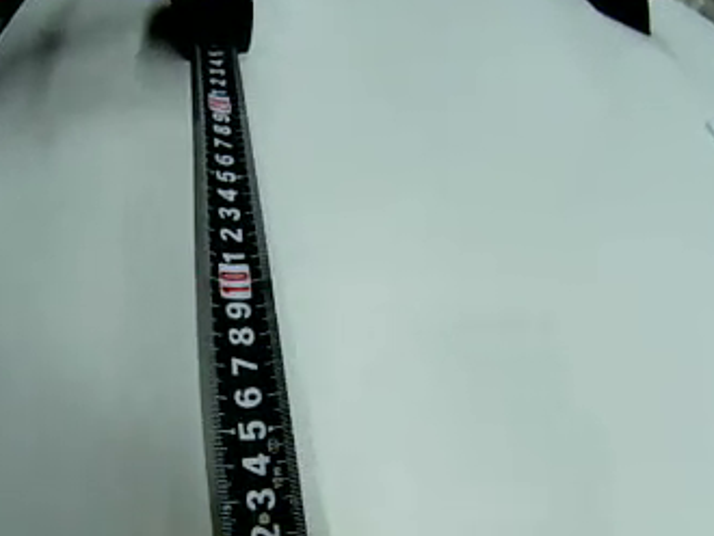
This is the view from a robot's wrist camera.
How far is it from pixel (505, 189) over to pixel (477, 14), in cm? Roughly is fine. Answer in JSON.

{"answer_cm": 17}

At what distance from the camera does pixel (373, 454) appear, in cm? Roughly is fine. Answer in JSON.

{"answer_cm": 13}

How far does the camera sit from pixel (33, 506), in cm? Roughly is fine. Answer in JSON.

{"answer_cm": 11}

Give an estimate of the distance between pixel (347, 22) and pixel (146, 372). Use cm. Roughly is fine. Answer in JSON.

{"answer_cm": 24}

Which of these two is further from the camera: pixel (146, 372), pixel (505, 189)? Answer in JSON.

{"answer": "pixel (505, 189)"}

